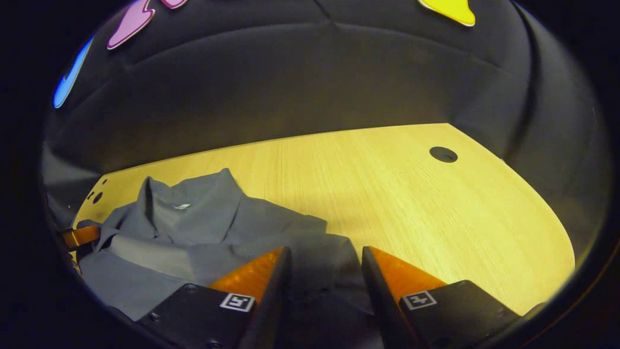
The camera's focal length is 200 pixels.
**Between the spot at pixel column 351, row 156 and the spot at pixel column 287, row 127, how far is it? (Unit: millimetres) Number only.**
131

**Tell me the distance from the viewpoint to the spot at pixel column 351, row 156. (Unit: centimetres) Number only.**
29.0

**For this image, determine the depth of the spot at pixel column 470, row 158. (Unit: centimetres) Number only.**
25.2

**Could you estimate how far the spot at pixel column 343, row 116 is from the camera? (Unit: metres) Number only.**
0.329

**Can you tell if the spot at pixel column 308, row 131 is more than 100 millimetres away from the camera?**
yes

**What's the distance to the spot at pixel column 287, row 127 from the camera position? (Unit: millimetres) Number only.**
334

